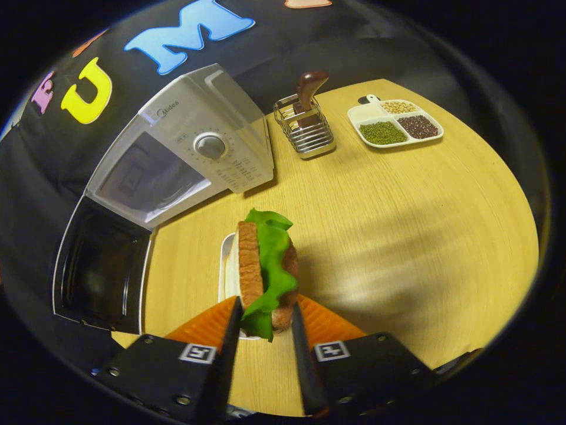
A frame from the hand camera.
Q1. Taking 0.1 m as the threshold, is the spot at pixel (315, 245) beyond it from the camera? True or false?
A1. True.

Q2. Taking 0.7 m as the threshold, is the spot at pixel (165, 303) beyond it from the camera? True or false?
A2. False.

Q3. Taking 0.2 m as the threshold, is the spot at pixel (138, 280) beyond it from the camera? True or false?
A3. True.

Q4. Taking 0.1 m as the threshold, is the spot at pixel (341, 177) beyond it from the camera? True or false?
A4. True.

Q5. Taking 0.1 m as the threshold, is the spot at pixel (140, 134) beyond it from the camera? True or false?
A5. True.

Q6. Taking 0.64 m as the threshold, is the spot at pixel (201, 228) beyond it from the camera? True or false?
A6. False.

